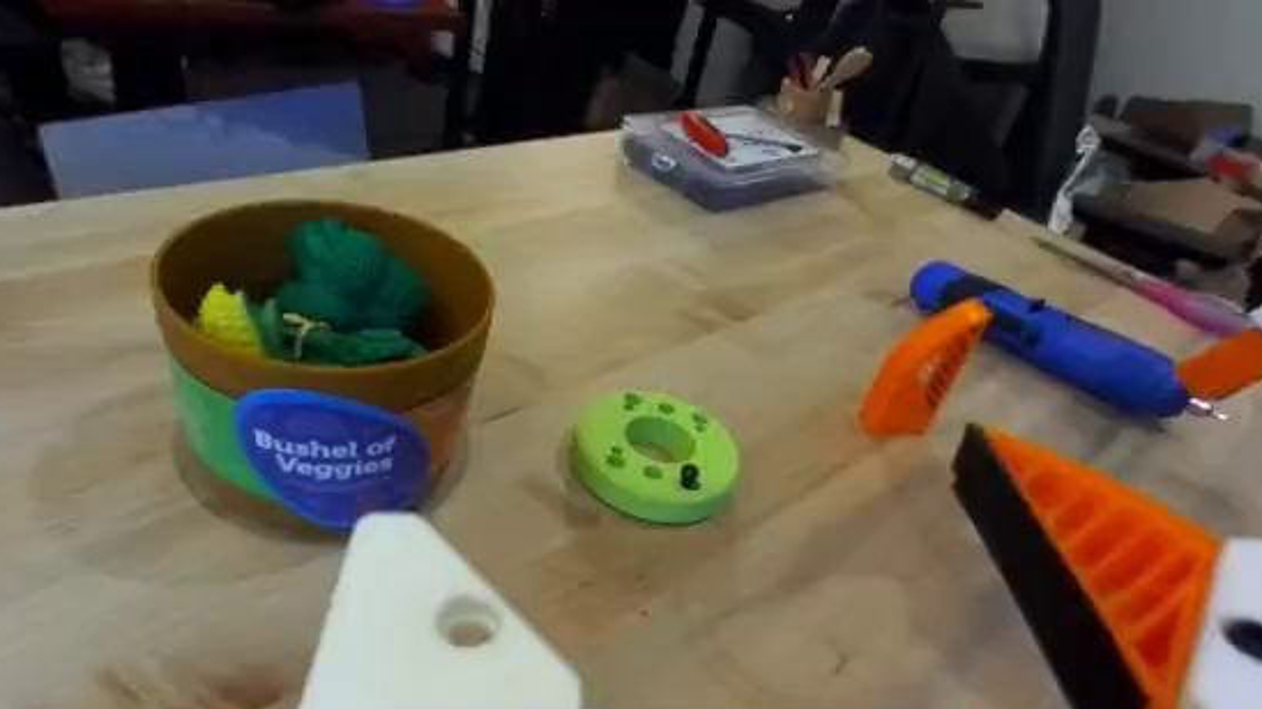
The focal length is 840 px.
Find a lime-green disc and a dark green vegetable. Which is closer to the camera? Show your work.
Lime-green disc: pixel (652, 452), depth ≈ 45.0 cm
Dark green vegetable: pixel (353, 281), depth ≈ 36.7 cm
Compare the depths: 36.7 < 45.0
Closer: dark green vegetable
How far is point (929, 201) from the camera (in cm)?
90.2
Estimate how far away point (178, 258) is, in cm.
34.6
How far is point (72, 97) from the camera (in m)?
2.274
